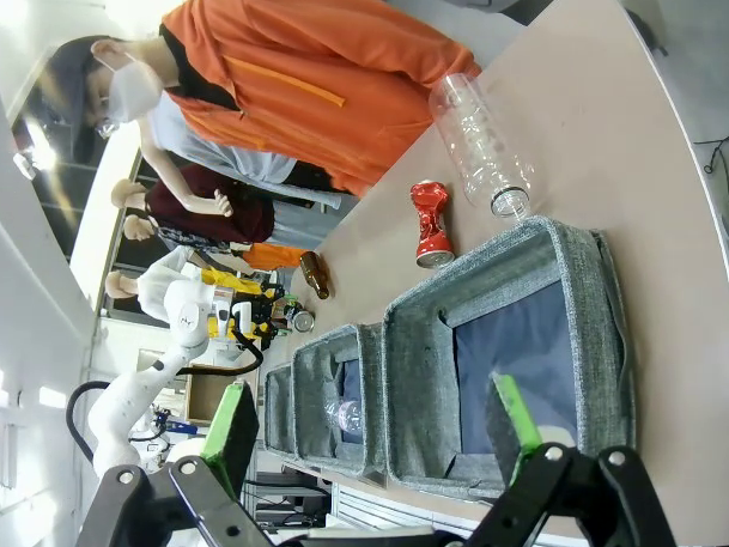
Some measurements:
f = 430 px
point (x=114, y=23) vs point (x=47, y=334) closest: Point (x=47, y=334)
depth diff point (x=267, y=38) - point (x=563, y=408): 11 inches
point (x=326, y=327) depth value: 39 inches
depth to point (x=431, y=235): 23 inches
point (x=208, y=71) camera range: 27 inches
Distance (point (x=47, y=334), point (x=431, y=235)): 161 inches
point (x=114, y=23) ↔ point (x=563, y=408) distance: 223 inches
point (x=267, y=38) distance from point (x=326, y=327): 25 inches
